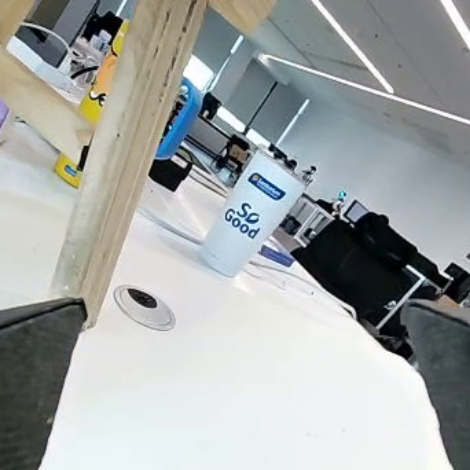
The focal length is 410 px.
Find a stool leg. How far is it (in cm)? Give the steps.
Position in the image: (128, 129)
Edges: (97, 125), (157, 143)
Size in the image = √((157 - 97)² + (143 - 125)²) = 63 px
Physical size ≈ 3.1 cm
Depth = focal length · physical size / size in the image = 410 · 3.1 / 63 = 20.2 cm
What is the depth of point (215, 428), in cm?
26.9
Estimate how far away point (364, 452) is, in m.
0.381
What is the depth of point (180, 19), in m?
0.205
